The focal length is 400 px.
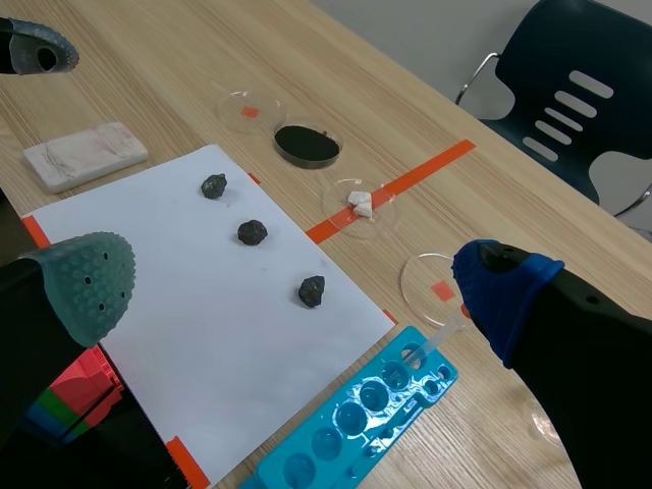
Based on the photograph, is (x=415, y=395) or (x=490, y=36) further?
(x=490, y=36)

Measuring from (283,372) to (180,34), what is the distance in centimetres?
54.4

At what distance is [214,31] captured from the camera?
0.63 m

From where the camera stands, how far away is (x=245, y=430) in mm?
301

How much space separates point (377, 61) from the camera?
0.68 meters

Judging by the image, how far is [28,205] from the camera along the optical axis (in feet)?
1.24

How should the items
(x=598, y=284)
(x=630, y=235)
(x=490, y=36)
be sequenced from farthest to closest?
(x=490, y=36) → (x=630, y=235) → (x=598, y=284)

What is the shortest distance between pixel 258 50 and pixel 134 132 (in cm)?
26.2

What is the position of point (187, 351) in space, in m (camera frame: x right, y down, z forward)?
(-0.119, 0.090, 0.328)

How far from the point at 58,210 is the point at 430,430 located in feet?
1.30

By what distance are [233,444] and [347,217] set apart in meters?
0.26

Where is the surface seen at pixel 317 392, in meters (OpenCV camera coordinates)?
(-0.013, 0.124, 0.329)

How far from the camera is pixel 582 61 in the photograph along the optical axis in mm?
966

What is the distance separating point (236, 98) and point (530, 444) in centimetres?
51.8

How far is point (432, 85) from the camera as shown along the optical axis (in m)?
1.27

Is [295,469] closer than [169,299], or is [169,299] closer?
[295,469]

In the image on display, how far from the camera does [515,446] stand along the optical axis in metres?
0.34

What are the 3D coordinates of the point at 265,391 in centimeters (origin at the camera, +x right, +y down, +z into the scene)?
(-5.4, 12.1, 32.1)

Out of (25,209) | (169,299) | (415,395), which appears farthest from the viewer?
(25,209)

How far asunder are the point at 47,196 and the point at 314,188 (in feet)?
0.90

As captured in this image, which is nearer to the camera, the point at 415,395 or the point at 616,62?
the point at 415,395

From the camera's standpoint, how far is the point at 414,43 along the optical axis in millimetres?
1214

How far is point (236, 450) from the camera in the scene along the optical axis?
29.2 centimetres
